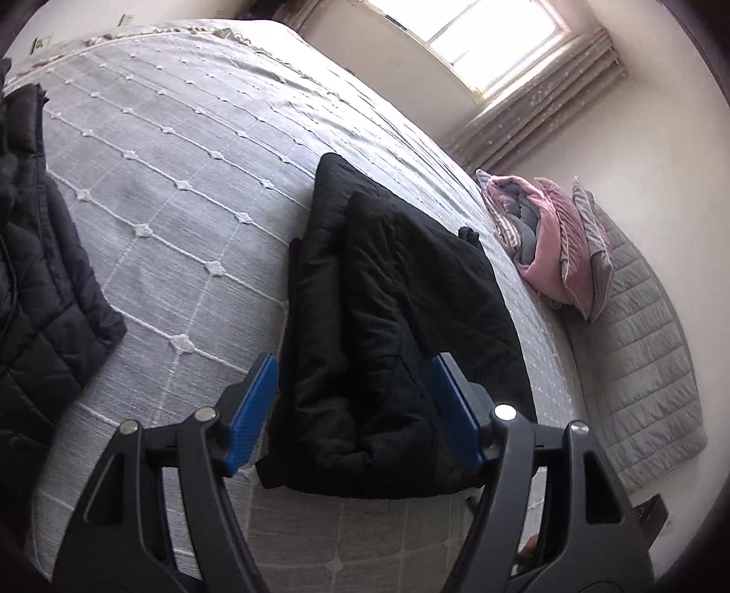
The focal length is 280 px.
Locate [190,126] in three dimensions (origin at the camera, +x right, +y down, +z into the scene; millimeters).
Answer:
(-199, -200, 258)

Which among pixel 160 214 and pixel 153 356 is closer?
pixel 153 356

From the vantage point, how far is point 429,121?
2.071 metres

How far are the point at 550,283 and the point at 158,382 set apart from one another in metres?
1.305

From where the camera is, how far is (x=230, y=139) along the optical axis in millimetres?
294

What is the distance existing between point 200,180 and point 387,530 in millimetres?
370

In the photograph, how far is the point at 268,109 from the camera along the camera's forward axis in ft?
1.296

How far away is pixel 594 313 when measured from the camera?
1.003 m

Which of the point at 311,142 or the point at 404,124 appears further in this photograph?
the point at 404,124

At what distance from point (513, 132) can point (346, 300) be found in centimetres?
253.7

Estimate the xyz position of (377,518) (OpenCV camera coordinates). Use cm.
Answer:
(1.9, 19.1, 17.8)

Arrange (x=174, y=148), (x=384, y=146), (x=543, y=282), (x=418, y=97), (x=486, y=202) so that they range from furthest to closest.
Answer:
(x=418, y=97) → (x=486, y=202) → (x=543, y=282) → (x=384, y=146) → (x=174, y=148)

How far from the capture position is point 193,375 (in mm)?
157

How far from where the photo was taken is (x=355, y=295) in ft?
0.716

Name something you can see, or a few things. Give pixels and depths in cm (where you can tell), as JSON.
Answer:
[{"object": "folded black padded garment", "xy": [392, 329]}, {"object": "grey quilted mat", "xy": [639, 342]}, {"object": "grey bedspread", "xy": [182, 151], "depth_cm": 23.6}]

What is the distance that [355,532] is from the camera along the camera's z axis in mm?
160

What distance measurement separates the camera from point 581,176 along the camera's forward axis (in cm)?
150.9

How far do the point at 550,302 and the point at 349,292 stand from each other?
4.514 ft
